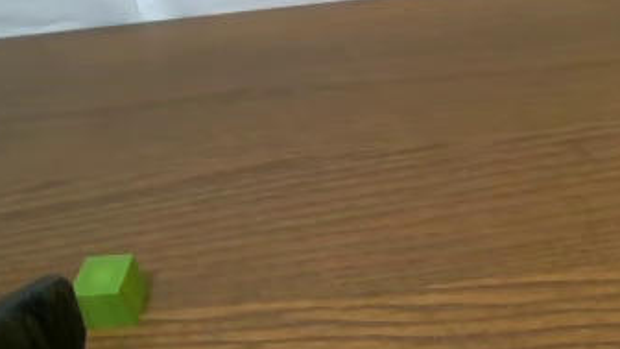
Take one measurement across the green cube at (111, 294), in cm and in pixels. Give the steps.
Physical size ≈ 3.6 cm
Edge pixels: (107, 256), (115, 327)
Apparent size = √((115 − 107)² + (327 − 256)²) = 71 px
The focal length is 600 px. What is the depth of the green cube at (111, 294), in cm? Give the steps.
Depth = focal length × physical size / apparent size = 600 × 3.6 / 71 = 30.4 cm
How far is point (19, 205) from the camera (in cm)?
39.8
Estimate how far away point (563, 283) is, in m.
0.30
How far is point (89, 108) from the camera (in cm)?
49.2
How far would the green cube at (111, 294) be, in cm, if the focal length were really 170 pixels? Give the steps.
Depth = focal length × physical size / apparent size = 170 × 3.6 / 71 = 8.6 cm
